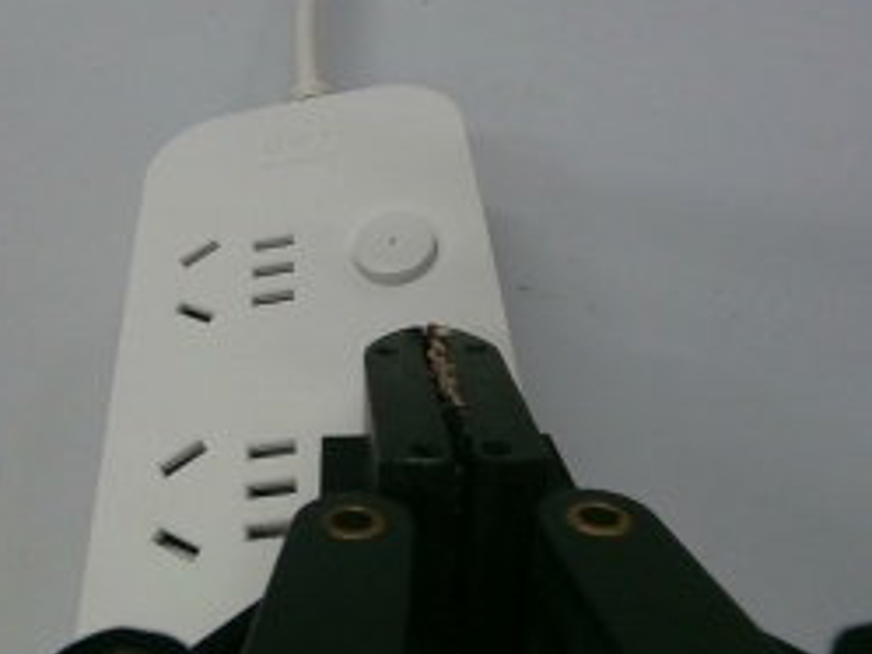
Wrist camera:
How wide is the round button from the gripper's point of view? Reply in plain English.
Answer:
1.4 cm or so.
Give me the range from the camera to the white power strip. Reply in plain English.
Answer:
14.0 cm from the camera.
